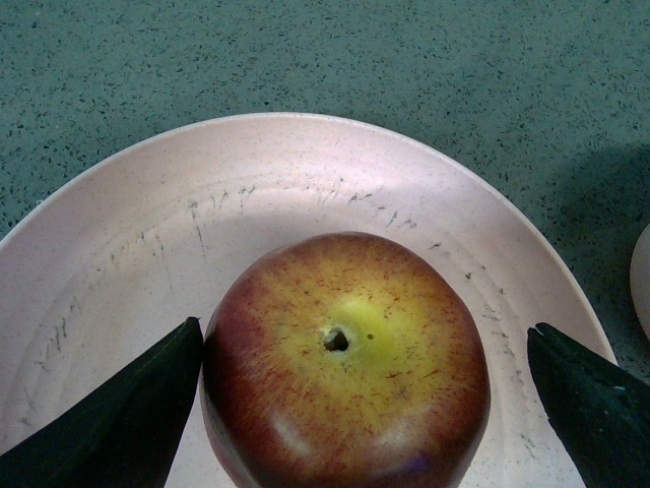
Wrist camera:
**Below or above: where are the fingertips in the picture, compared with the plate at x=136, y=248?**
Below

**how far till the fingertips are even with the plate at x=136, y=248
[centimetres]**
6.4 centimetres

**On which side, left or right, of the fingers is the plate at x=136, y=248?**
Left

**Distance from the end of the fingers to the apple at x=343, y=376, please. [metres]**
0.020 metres

